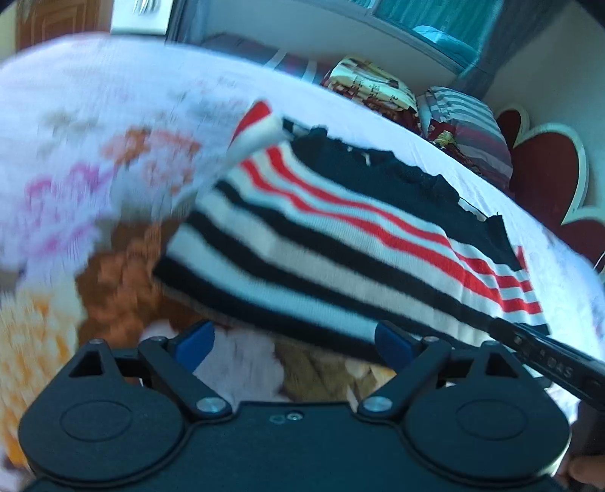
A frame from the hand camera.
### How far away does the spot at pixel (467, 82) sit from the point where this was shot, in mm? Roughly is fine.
1367

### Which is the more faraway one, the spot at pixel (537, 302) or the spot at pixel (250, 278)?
spot at pixel (537, 302)

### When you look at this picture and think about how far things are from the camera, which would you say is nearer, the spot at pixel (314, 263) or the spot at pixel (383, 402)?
spot at pixel (383, 402)

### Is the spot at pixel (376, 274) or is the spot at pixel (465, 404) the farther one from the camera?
spot at pixel (376, 274)

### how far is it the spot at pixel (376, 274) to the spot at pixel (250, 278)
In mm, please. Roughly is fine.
96

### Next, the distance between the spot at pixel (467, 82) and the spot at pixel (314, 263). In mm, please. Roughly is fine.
2007

